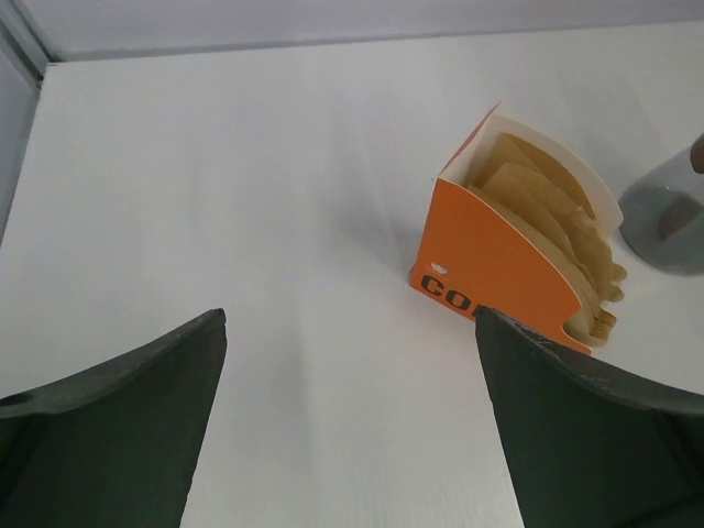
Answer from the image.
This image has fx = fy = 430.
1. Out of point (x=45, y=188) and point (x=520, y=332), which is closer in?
Pretty sure it's point (x=520, y=332).
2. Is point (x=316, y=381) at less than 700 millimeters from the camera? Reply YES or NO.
YES
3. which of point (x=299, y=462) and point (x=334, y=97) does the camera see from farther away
That would be point (x=334, y=97).
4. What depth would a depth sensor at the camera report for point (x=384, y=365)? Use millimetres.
That's 293 millimeters.
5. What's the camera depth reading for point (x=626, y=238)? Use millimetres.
Depth: 340 millimeters.
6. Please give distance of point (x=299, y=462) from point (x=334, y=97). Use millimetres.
They're about 311 millimeters apart.
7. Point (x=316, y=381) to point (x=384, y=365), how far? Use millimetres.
roughly 47 millimeters
